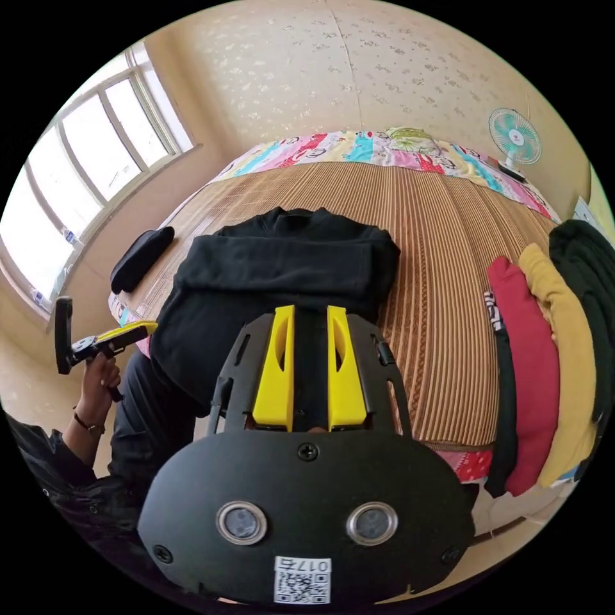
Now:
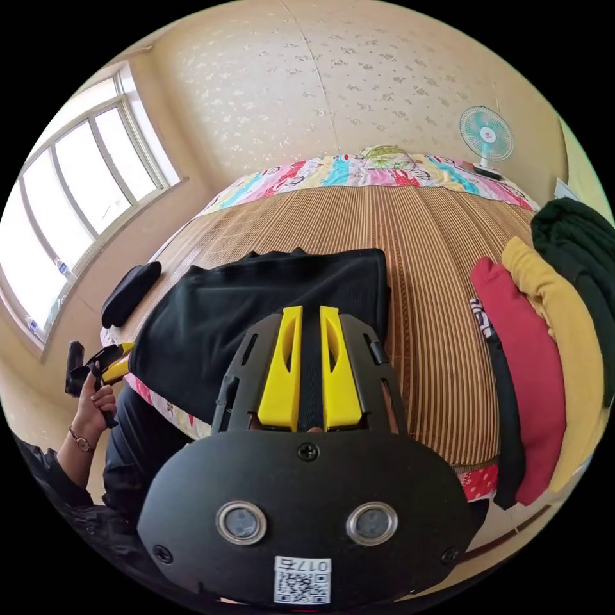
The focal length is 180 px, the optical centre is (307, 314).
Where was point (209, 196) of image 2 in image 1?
[223, 163]
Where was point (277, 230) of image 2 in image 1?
[298, 200]
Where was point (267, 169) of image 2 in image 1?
[285, 138]
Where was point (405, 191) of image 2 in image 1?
[429, 177]
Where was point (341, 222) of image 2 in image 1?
[364, 199]
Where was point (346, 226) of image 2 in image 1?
[369, 203]
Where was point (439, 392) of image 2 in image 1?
[449, 373]
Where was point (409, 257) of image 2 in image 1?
[430, 241]
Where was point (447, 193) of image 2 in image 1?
[471, 185]
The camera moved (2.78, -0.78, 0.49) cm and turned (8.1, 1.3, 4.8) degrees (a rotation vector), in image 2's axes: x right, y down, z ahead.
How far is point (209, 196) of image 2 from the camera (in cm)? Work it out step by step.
Match in image 1: (223, 163)
Lens distortion: too large to triangulate
Depth ≈ 139.6 cm
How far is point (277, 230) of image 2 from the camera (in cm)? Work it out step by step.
Match in image 1: (298, 200)
Lens distortion: too large to triangulate
Depth ≈ 49.7 cm
